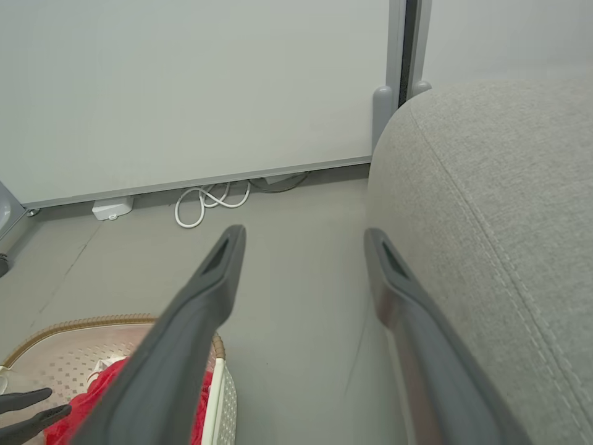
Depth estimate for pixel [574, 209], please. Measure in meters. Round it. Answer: I'd estimate 0.16 m.
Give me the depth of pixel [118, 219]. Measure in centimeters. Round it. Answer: The camera is 80 cm from pixel [118, 219].
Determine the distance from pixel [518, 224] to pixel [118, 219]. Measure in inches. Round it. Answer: Estimated: 34 in.
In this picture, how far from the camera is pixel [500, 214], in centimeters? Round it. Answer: Around 18 cm.
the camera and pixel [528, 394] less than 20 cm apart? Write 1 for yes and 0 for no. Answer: 1
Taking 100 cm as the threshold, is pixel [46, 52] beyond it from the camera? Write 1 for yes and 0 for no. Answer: 0
